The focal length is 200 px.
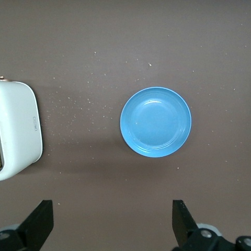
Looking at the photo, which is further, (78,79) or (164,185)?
(164,185)

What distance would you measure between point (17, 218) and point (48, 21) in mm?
591

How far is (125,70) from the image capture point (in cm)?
56.5

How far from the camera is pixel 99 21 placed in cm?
54.6

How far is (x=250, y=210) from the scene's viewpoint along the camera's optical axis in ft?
2.060

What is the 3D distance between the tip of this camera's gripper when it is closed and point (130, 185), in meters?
0.466

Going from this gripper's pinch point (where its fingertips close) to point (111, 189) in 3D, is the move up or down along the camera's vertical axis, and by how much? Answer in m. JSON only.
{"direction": "down", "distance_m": 0.130}

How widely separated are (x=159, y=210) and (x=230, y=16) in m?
0.592

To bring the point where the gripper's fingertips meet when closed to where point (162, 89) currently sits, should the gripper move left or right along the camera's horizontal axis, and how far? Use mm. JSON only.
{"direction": "right", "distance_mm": 110}

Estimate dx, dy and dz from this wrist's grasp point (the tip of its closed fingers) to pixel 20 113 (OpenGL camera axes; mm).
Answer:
(-235, 91, -308)

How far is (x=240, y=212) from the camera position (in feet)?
2.064

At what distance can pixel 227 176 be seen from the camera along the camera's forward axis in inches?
24.07

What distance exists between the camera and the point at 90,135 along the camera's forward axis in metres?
0.591

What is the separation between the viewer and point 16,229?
112 mm

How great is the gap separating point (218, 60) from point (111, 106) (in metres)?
0.325

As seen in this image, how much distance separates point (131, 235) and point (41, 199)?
0.303 metres

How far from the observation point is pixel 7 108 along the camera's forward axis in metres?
0.427

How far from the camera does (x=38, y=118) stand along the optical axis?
562mm

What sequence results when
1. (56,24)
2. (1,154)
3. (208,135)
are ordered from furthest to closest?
(208,135) > (56,24) > (1,154)

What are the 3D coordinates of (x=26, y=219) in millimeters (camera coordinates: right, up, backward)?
(-59, -56, -120)

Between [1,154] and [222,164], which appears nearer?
[1,154]

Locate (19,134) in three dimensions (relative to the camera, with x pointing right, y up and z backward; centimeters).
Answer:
(-24.1, -2.0, -45.9)

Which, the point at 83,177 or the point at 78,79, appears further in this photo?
the point at 83,177

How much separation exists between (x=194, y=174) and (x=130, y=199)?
21.0 cm

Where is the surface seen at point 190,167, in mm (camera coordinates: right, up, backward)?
(196, -125, -606)

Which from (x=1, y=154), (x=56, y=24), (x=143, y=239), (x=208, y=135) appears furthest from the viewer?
(x=143, y=239)

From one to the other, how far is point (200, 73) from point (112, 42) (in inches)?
10.18
